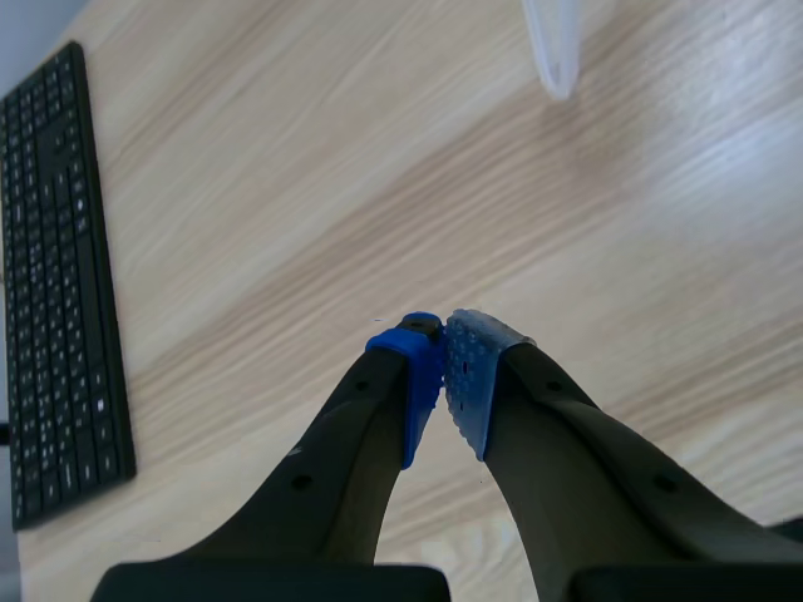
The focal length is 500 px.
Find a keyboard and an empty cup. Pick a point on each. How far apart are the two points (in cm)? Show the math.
Keyboard: pixel (63, 276), depth ~ 37.5 cm
Empty cup: pixel (552, 44), depth ~ 22.5 cm
Difference in the image plane ~ 34.4 cm
Depth difference = 37.5 - 22.5 = 15.0 cm
Total distance = sqrt(difference in the image plane**2 + depth difference**2) = sqrt(34.4**2 + 15.0**2) = 37.5 cm
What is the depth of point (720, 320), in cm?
17.5
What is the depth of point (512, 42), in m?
0.236
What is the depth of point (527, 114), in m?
0.225
